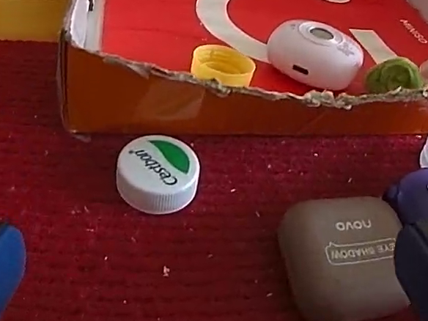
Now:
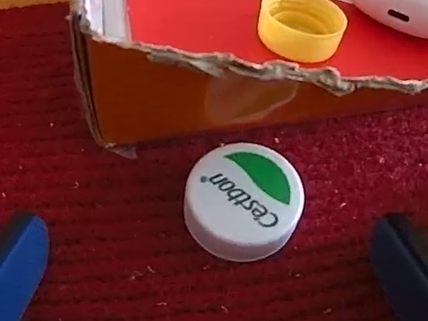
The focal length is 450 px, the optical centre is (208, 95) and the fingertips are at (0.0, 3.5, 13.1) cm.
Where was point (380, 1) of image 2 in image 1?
[287, 59]
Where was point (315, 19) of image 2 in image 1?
[232, 66]
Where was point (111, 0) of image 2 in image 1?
[92, 41]
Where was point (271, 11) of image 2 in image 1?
[202, 59]
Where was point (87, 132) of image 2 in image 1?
[59, 123]
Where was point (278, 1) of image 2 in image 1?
[208, 53]
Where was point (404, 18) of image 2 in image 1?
[305, 72]
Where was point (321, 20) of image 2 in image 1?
[236, 66]
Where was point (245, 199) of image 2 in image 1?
[156, 166]
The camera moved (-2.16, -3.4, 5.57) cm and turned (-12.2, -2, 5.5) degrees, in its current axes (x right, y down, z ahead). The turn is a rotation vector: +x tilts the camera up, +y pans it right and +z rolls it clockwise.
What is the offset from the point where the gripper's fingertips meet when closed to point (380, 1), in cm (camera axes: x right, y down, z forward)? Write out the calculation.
Match in image 1: (287, 59)
Lens distortion: too large to triangulate
Depth by eye ≈ 16.1 cm
Right of the camera ≈ 6.6 cm
Down from the camera ≈ -3.6 cm
From the fingertips = (right, down, depth) - fingertips = (6.6, -3.6, 16.1) - (0.0, 3.5, 13.1) = (6.6, -7.1, 3.0) cm
Between the fingers? no
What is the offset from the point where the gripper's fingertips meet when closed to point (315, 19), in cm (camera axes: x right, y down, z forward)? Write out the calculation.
Match in image 1: (232, 66)
Lens distortion: small
Without the rotation = (232, 66) rotated by (12.2, 2, -5.5) degrees = (241, -36)
Disparity in x = 241 - 315 = -74 px
Pixels from centre = 241 - 208 = 33 px
Depth = (focal length × move right - pixels from centre × move ahead) / disparity = (450 × (-2.16) - 33 × 5.57) / (-74) = (-972 - 183.81) / (-74) = -1155.81 / (-74) = 15.6 cm
Right of the camera ≈ 3.9 cm
Down from the camera ≈ -2.8 cm
From the fingertips = (right, down, depth) - fingertips = (3.9, -2.8, 15.6) - (0.0, 3.5, 13.1) = (3.9, -6.3, 2.5) cm
Between the fingers? no
